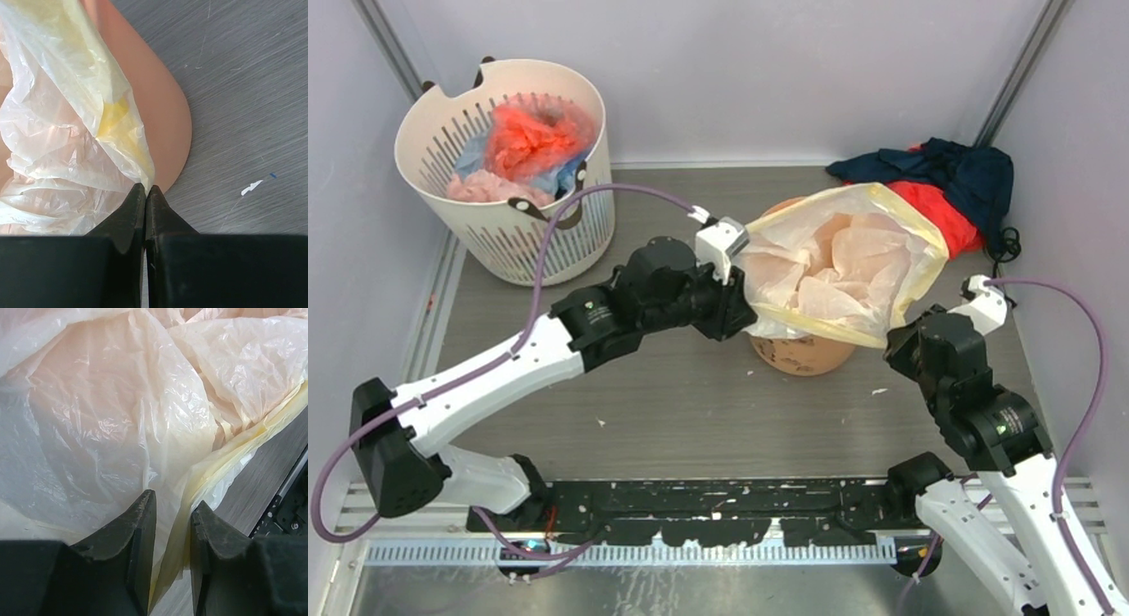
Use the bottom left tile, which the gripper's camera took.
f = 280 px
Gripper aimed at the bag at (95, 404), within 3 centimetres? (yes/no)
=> no
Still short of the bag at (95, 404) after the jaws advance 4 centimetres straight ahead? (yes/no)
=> yes
